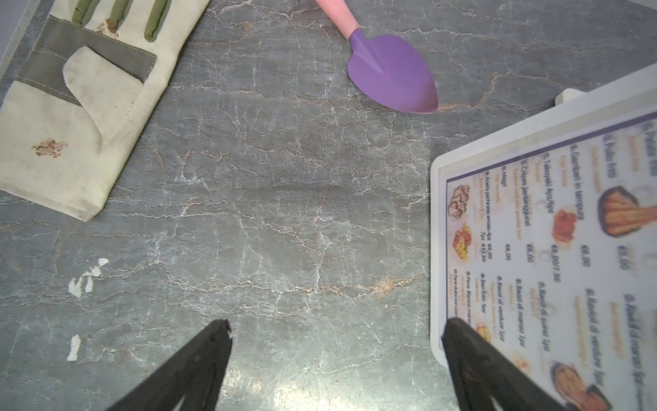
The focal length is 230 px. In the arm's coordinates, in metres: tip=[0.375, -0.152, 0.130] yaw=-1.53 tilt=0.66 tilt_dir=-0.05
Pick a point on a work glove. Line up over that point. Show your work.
Work glove: pixel (90, 84)
Going straight down, the gripper lands at: (323, 286)
Offset right in the picture ~ -0.224 m
Offset up in the picture ~ 0.178 m
Picture right, in the arm's axes = (cos(yaw), sin(yaw)) = (cos(-1.53), sin(-1.53)) = (0.041, -0.999)
Picture up, in the arm's axes = (-sin(yaw), cos(yaw)) = (0.999, 0.041)
Move = offset right * picture right + offset up * picture up = -0.224 * (0.041, -0.999) + 0.178 * (0.999, 0.041) = (0.169, 0.231) m
Goal = tip + move = (0.375, -0.152) + (0.169, 0.231) = (0.544, 0.079) m
Length of the move = sqrt(0.169**2 + 0.231**2) = 0.286 m
Lined up already (within 0.02 m)? 0.286 >= 0.02, so no
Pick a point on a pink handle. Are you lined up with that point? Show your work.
Pink handle: pixel (340, 20)
Going straight down, the gripper lands at: (323, 286)
Offset right in the picture ~ 0.018 m
Offset up in the picture ~ 0.244 m
Picture right, in the arm's axes = (cos(yaw), sin(yaw)) = (cos(-1.53), sin(-1.53)) = (0.041, -0.999)
Picture up, in the arm's axes = (-sin(yaw), cos(yaw)) = (0.999, 0.041)
Move = offset right * picture right + offset up * picture up = 0.018 * (0.041, -0.999) + 0.244 * (0.999, 0.041) = (0.244, -0.008) m
Goal = tip + move = (0.375, -0.152) + (0.244, -0.008) = (0.619, -0.160) m
Length of the move = sqrt(0.244**2 + (-0.008)**2) = 0.244 m
Lined up (within 0.02 m)? 0.244 >= 0.02, so no
